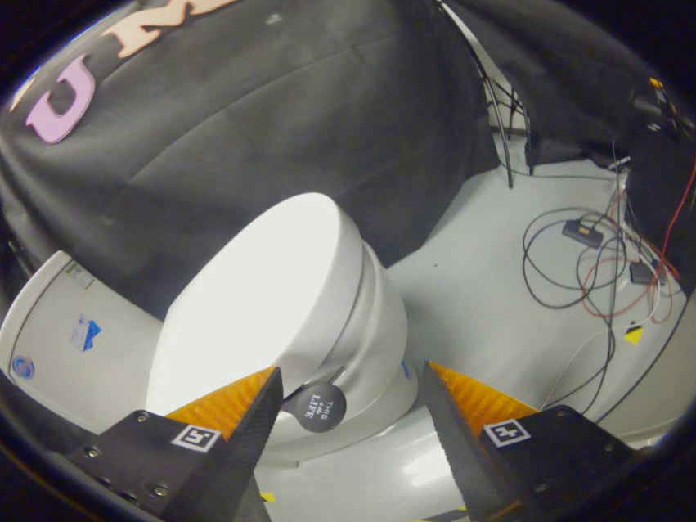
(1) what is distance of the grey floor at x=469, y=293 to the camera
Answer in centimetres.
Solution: 58.5
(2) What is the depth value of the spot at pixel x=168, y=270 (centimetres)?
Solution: 66.5
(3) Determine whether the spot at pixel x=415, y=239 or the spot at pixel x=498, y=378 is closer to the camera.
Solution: spot at pixel x=498, y=378
